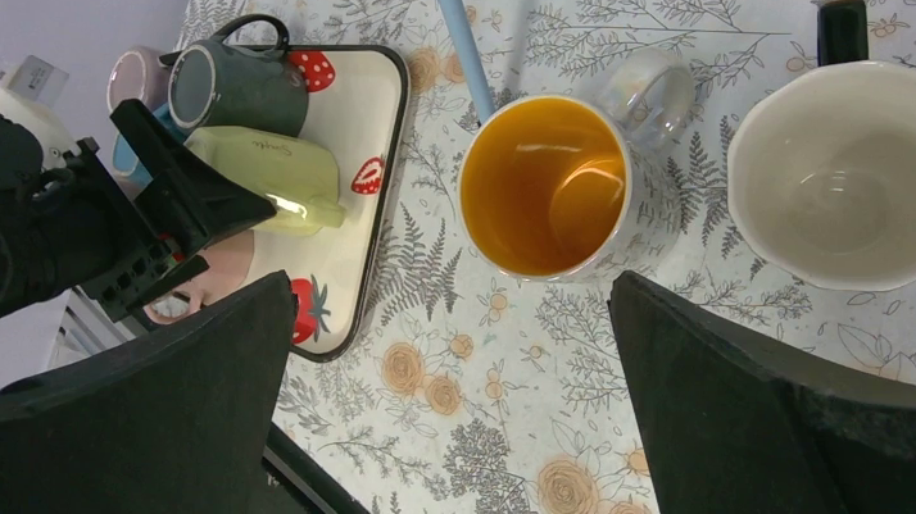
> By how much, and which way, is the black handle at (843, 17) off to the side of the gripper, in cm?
15.1 to the right
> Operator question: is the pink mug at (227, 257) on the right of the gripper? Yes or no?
no
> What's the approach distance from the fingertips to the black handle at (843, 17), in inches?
4.4
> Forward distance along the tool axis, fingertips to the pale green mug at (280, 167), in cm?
22.4
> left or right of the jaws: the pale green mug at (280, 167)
left
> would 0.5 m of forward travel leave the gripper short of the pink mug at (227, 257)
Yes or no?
no
